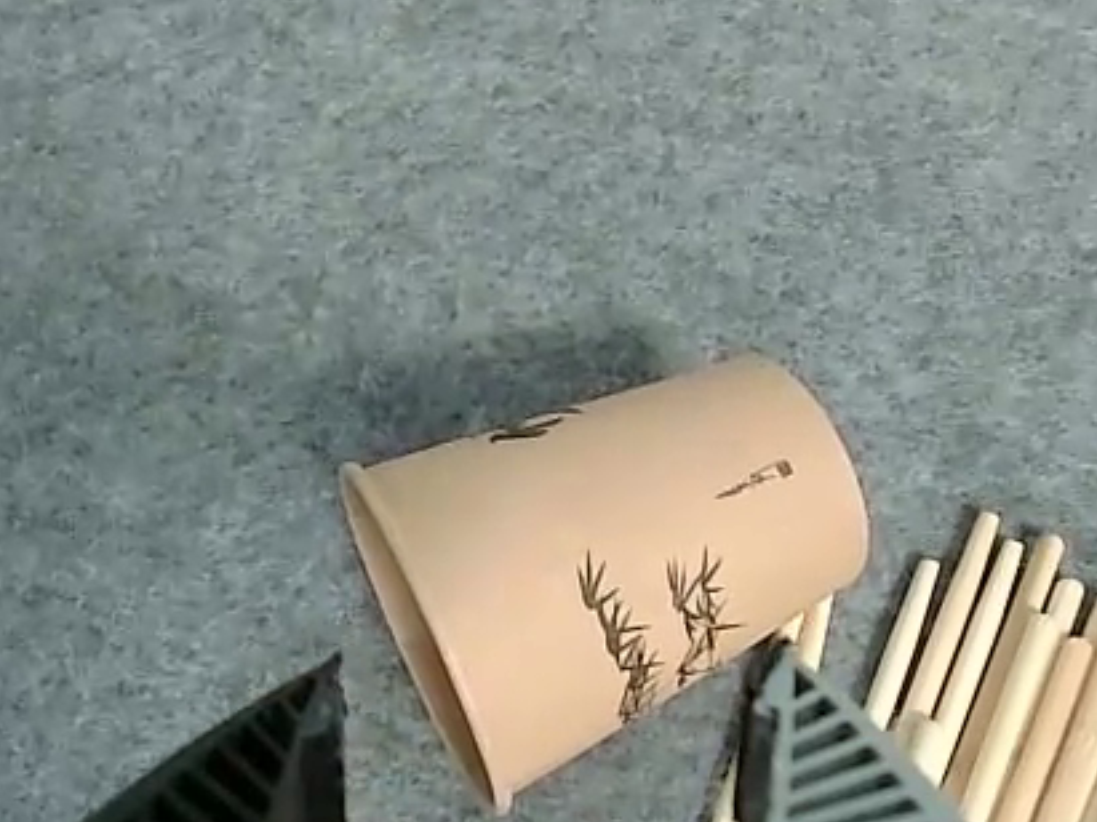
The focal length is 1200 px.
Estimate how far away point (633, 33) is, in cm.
32.1
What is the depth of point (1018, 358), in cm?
28.1
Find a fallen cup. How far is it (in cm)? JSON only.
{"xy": [609, 575], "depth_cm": 21.4}
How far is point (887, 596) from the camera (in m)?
0.27
